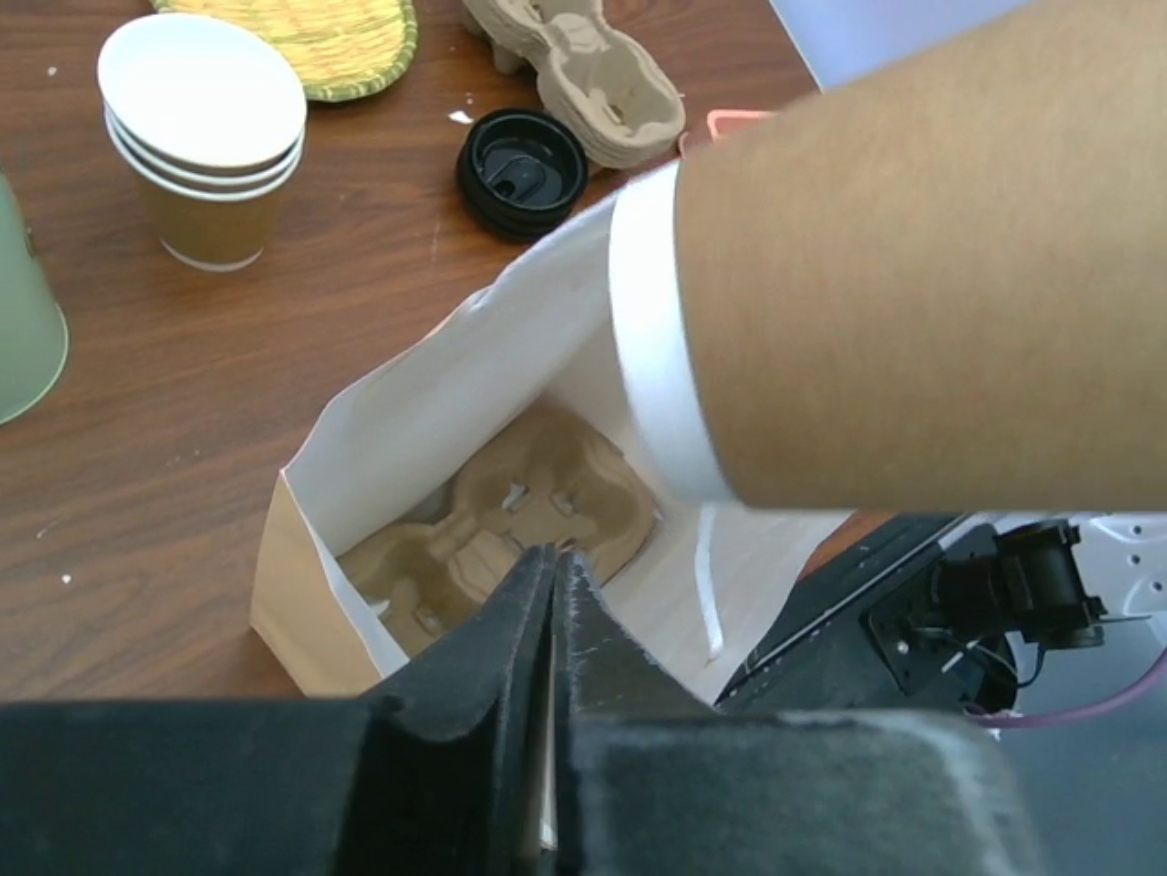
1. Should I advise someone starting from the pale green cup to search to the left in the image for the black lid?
No.
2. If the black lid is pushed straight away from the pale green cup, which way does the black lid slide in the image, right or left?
Right.
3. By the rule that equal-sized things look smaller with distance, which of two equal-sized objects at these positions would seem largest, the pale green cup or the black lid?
The pale green cup.
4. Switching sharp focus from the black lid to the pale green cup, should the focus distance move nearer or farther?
Nearer.
